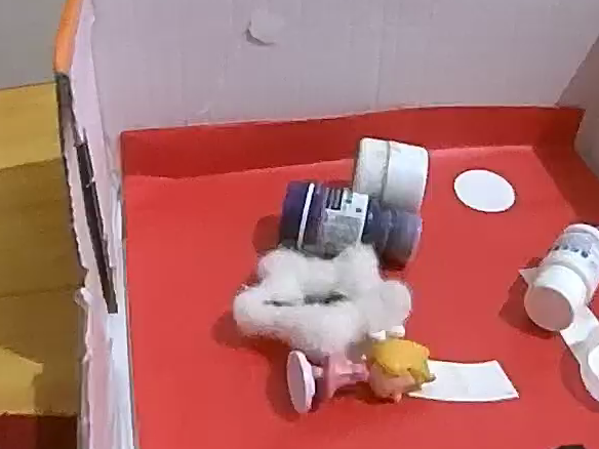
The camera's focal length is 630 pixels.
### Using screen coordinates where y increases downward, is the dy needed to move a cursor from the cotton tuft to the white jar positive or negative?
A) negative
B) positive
A) negative

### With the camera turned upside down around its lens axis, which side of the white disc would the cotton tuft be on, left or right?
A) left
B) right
B) right

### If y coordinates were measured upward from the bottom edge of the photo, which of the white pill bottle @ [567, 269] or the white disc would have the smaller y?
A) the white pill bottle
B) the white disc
A) the white pill bottle

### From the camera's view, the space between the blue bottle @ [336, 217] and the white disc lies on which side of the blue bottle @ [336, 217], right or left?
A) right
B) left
A) right

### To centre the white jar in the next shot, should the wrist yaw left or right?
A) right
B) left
A) right

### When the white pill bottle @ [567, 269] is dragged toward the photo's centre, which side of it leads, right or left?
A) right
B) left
B) left

